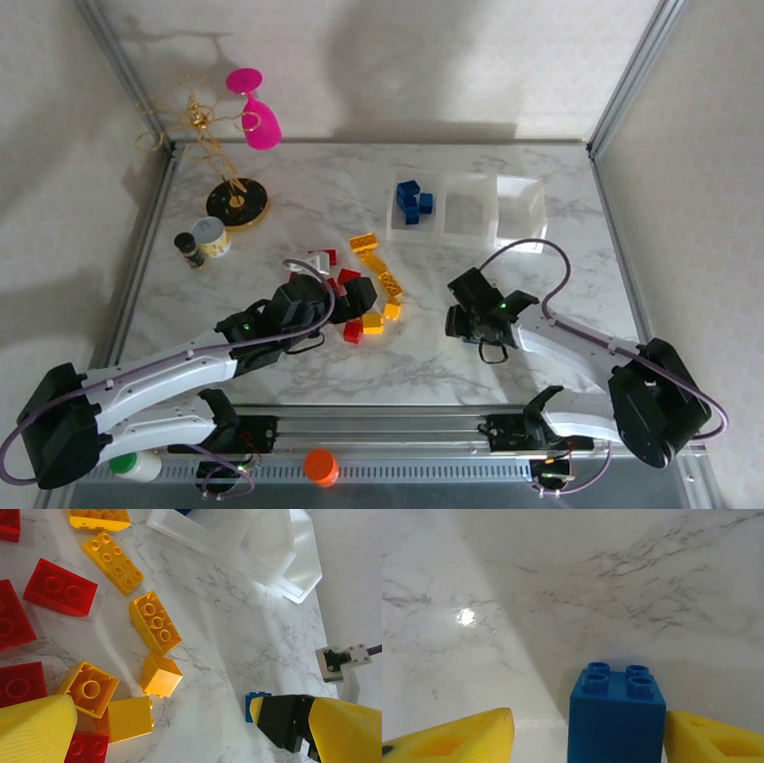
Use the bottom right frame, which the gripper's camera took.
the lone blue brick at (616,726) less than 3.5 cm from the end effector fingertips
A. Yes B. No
A

